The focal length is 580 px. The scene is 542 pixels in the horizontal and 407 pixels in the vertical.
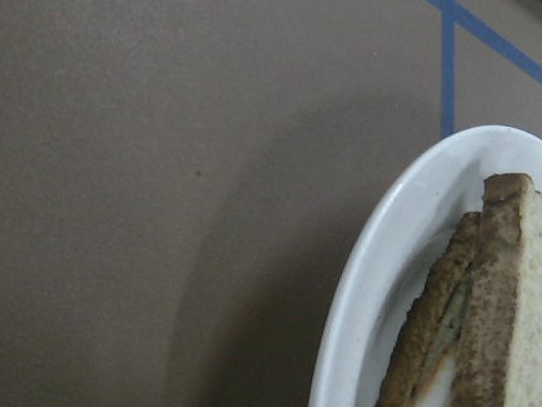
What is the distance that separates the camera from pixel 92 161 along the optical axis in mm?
140

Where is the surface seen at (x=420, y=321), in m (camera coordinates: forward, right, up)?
(0.182, 0.048, -0.038)

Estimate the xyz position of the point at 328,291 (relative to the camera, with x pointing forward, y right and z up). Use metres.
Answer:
(0.186, 0.019, -0.029)

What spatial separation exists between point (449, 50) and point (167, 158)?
0.505 ft

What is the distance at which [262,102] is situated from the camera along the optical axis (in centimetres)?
17.7

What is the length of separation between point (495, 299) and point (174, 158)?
10.2 cm

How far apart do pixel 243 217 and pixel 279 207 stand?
1.5cm

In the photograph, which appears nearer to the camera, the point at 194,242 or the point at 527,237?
the point at 194,242

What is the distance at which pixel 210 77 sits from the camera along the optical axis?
16.6 cm

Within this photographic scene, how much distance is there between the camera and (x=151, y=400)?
14.1 cm

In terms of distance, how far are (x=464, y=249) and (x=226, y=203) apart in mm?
83

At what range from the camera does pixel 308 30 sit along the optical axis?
19.5 cm

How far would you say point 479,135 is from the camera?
188mm

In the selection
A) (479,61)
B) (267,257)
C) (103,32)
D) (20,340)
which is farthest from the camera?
(479,61)

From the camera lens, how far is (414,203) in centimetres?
16.9

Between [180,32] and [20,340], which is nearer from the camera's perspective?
[20,340]

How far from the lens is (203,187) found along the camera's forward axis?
15.9 centimetres

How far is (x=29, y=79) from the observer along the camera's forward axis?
0.436 ft

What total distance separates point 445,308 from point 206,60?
0.106 meters

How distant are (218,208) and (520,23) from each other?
0.223 metres

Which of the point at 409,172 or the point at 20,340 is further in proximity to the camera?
the point at 409,172

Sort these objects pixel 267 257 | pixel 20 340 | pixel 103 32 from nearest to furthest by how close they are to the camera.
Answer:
pixel 20 340 → pixel 103 32 → pixel 267 257

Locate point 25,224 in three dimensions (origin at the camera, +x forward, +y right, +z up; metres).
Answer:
(0.128, -0.053, -0.005)
